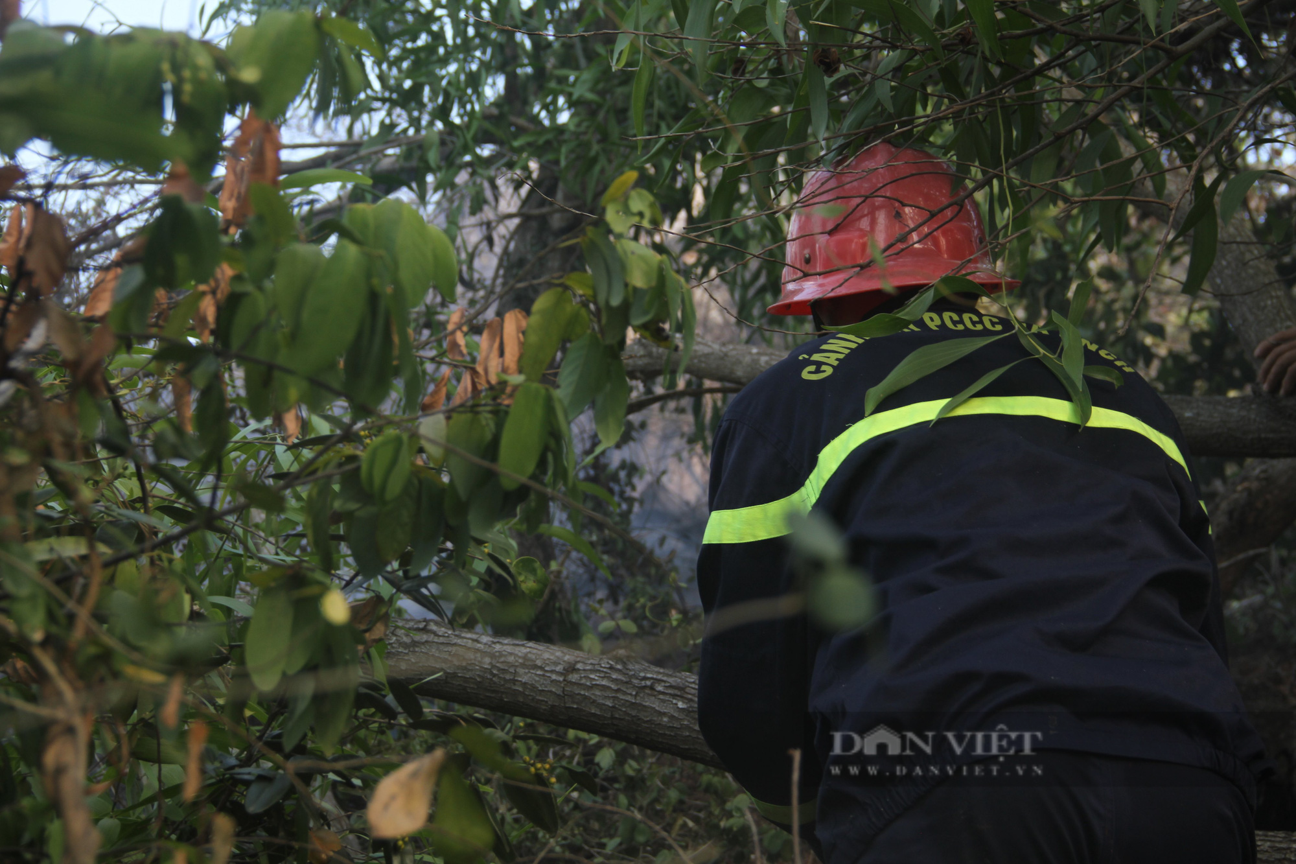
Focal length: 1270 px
Between the dark navy uniform jacket seen at (961, 577) and the red helmet seen at (881, 220), the one closer to the camera is the dark navy uniform jacket.
